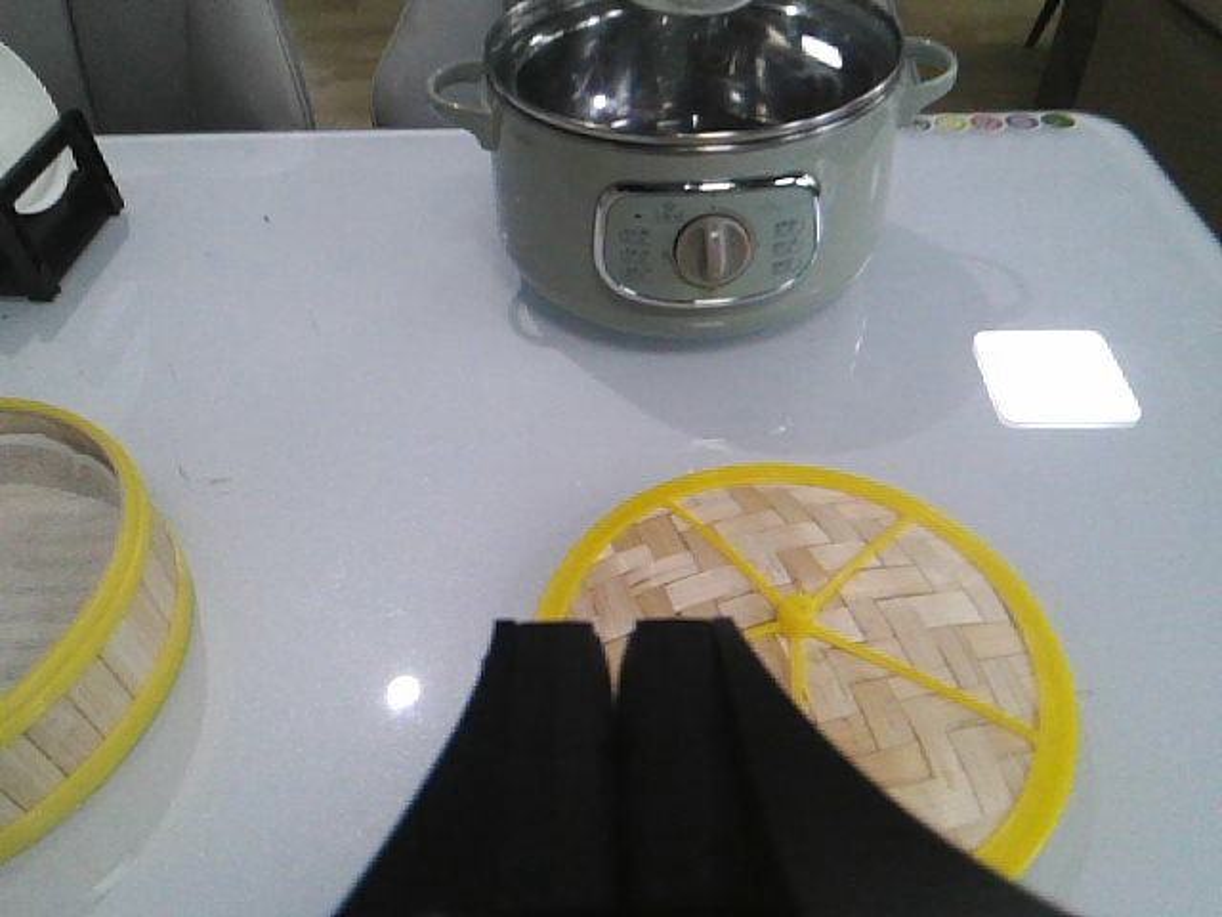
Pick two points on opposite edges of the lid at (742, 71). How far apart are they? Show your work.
True size ≈ 22.2 cm
Edge pixels: (489, 71), (896, 71)
Size in pixels = 896 - 489 = 407 px
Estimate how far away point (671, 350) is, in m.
0.574
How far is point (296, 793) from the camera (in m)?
0.381
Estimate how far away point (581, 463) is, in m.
0.508
